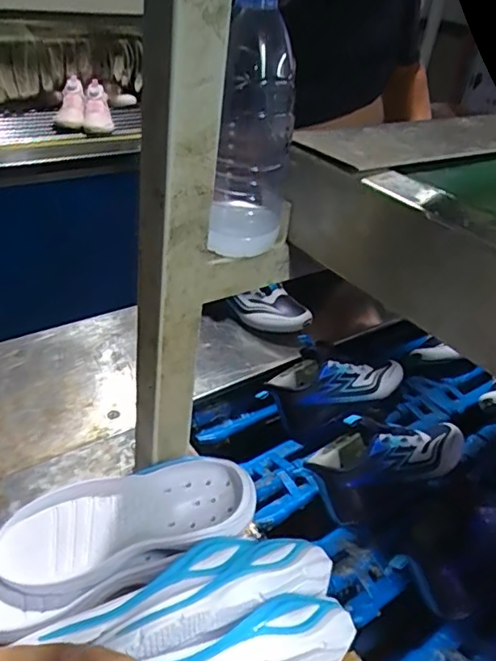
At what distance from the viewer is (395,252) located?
38.1 cm

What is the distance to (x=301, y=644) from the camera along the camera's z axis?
41.6 cm

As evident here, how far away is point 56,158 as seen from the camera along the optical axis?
133.6cm

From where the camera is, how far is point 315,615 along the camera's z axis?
43.5 centimetres

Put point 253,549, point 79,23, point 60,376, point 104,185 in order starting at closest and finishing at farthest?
point 253,549 < point 60,376 < point 104,185 < point 79,23

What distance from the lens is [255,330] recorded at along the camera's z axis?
855 mm

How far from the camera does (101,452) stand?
638 mm

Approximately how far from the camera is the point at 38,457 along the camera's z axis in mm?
622

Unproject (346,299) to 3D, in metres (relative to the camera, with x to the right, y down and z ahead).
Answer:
(0.234, -0.074, 1.303)

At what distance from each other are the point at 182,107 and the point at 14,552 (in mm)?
407

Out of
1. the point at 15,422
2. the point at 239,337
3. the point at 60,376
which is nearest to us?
the point at 15,422

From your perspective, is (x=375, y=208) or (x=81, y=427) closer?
(x=375, y=208)

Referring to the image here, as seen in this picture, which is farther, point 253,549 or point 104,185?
point 104,185

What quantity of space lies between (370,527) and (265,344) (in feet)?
1.02

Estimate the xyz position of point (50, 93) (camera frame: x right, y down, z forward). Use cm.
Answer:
(-64.1, -77.0, 175.7)

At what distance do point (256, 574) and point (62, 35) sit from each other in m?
1.71

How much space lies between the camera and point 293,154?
0.44m

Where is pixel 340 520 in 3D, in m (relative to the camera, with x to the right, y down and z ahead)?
(0.108, 0.222, 0.656)

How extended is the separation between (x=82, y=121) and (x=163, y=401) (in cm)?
139.1

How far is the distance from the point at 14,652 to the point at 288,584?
21.1cm

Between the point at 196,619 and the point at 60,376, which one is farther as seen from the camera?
the point at 60,376

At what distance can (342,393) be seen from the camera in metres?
0.78

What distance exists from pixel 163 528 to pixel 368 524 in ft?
0.84
